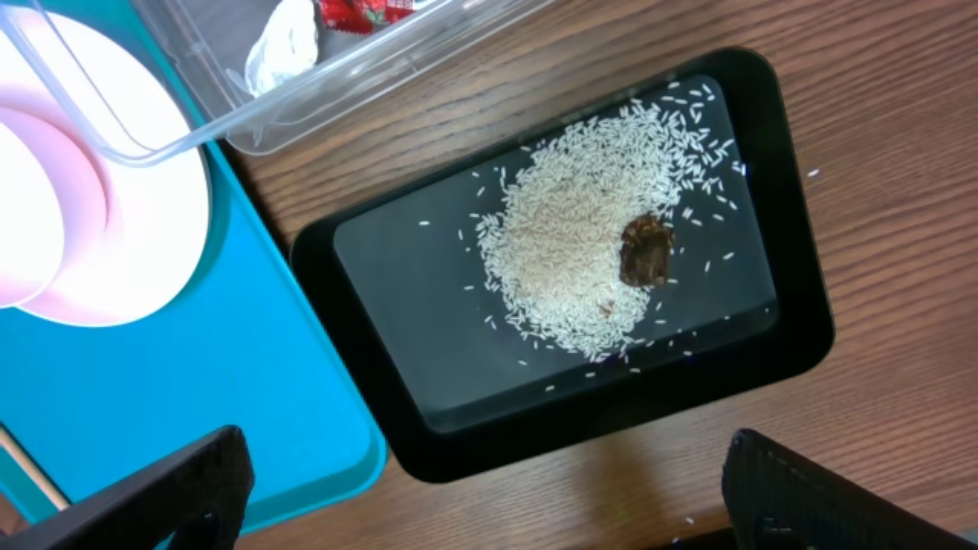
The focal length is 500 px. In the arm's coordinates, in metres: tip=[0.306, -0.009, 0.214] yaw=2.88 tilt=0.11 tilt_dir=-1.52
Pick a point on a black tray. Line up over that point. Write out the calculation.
Black tray: at (469, 413)
Where the gripper would land: (499, 215)
Gap right in the image ≈ -0.020 m
Gap up in the image ≈ -0.142 m
Image right, in the arm's axes = (cos(yaw), sin(yaw)) = (cos(2.88), sin(2.88)) = (-0.966, 0.259)
Image up, in the arm's axes = (-sin(yaw), cos(yaw)) = (-0.259, -0.966)
Move = gap right × image right + gap up × image up = -0.020 × (-0.966, 0.259) + (-0.142) × (-0.259, -0.966) = (0.056, 0.132) m
New position = tip + move = (0.306, -0.009) + (0.056, 0.132) = (0.362, 0.123) m
Distance to move = √(0.056² + 0.132²) = 0.143 m
Lined up to begin with (within 0.02 m)? 0.143 ≥ 0.02, so no
